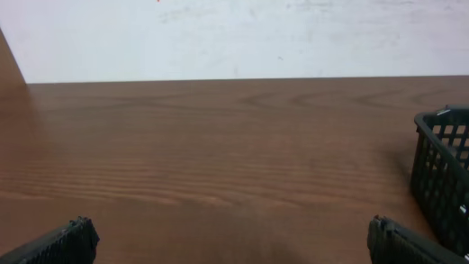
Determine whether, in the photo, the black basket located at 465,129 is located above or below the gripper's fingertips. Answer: above
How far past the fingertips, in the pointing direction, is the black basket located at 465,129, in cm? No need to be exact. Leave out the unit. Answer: 20
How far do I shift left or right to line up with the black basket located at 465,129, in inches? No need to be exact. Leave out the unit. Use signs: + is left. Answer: -10
